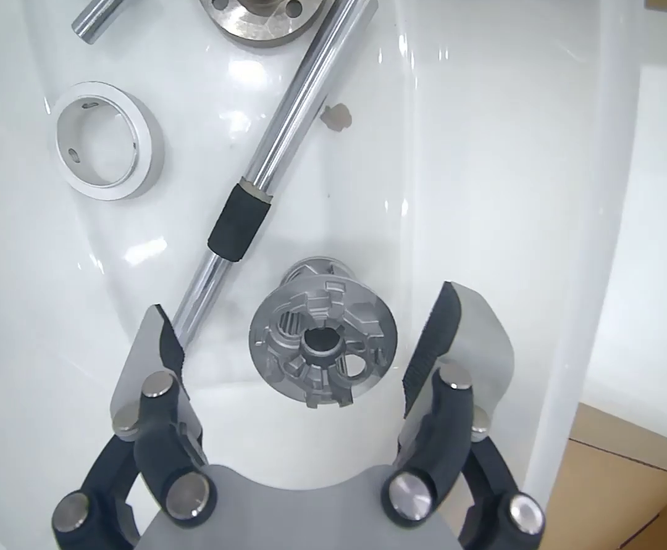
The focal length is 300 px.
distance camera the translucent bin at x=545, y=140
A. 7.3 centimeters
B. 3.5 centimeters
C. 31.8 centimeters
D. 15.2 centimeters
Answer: D.
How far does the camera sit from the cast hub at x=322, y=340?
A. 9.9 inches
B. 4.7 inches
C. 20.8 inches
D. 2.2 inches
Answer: B.
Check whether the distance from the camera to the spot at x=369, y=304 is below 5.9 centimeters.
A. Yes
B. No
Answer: B.
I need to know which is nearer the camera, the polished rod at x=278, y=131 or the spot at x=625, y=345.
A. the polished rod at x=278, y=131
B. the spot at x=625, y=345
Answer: A.
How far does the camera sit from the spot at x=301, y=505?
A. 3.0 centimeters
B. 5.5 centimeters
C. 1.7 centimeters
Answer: B.
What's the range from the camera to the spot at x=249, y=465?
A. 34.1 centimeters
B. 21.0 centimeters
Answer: B.
